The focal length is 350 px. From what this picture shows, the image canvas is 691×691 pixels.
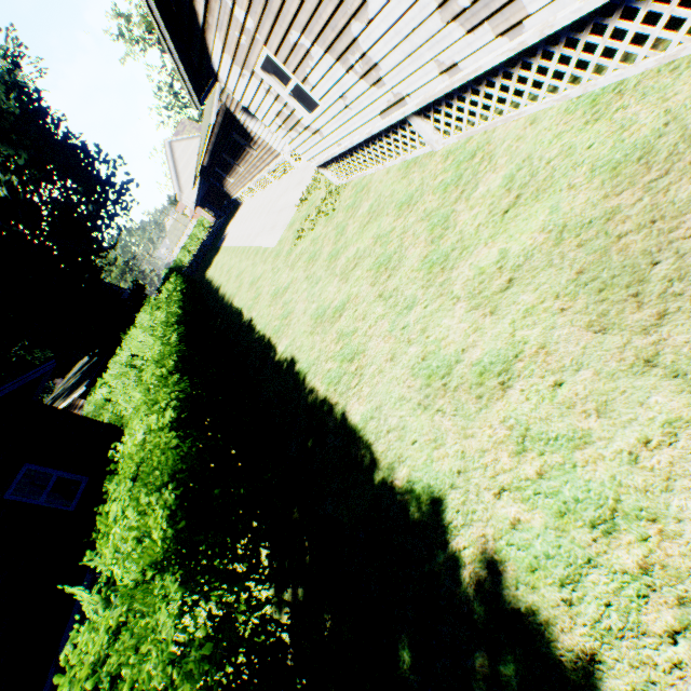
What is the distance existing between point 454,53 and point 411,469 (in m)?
5.67

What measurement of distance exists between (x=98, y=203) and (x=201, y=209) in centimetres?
3119

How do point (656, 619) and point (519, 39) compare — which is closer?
point (656, 619)

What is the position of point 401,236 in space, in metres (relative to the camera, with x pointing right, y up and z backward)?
(1.05, 2.05, -6.52)

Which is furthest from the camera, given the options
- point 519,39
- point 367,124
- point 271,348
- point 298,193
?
point 298,193

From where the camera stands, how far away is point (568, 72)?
4.39m

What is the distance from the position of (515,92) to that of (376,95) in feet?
7.96

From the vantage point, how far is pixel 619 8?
3.55 m

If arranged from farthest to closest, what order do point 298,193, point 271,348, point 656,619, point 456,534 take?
1. point 298,193
2. point 271,348
3. point 456,534
4. point 656,619

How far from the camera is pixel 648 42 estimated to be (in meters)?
3.68

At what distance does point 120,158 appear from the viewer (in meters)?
29.0

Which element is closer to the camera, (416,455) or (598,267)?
(598,267)

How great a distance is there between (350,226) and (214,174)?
2689cm

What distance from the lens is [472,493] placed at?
3.22 m

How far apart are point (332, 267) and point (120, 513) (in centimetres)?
633

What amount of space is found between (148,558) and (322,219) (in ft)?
33.0

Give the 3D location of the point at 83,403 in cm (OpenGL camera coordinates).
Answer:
(-2067, -456, -2728)

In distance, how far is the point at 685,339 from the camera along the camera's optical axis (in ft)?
8.29

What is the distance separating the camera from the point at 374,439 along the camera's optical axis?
4.56 meters

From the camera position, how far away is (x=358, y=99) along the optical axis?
688 cm

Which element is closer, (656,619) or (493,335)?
(656,619)

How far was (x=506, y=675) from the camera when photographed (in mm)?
2432

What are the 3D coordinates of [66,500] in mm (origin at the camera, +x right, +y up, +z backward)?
(-11070, -6145, -13703)
